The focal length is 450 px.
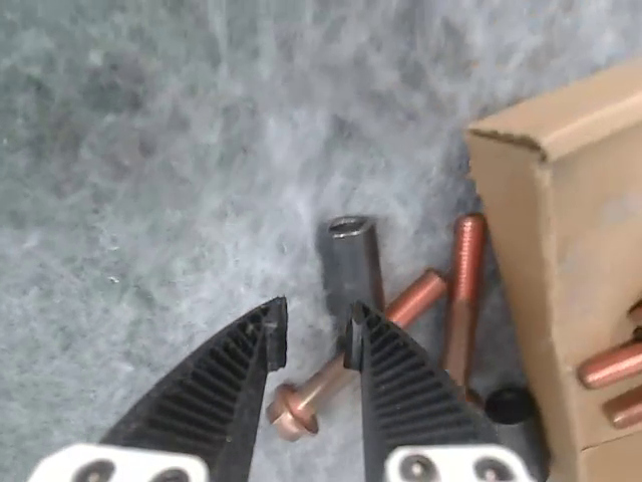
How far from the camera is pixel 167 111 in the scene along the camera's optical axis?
0.430 ft

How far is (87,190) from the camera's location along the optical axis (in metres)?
0.135

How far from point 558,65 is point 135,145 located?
0.428 feet

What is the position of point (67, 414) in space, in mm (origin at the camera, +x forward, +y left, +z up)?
(156, 91, -59)

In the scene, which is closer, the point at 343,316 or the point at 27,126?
the point at 27,126

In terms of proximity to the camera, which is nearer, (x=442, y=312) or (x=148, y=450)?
(x=148, y=450)

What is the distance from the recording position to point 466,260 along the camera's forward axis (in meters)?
0.147

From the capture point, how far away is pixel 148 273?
14.4 centimetres

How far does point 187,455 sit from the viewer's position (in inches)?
3.04

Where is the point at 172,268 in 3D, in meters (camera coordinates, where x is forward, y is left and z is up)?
(0.145, 0.051, -0.009)

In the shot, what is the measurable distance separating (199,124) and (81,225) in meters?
0.047

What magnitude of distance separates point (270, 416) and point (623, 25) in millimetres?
172

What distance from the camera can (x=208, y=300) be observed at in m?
0.149

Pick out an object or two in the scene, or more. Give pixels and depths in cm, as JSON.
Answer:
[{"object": "box wall", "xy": [542, 231], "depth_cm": 11.0}, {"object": "black sleeve", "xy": [353, 259], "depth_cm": 13.7}, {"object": "copper bolt", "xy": [341, 377], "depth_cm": 15.6}]

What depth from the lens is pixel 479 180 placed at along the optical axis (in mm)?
140

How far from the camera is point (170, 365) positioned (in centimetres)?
15.4

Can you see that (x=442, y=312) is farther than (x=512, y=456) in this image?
Yes
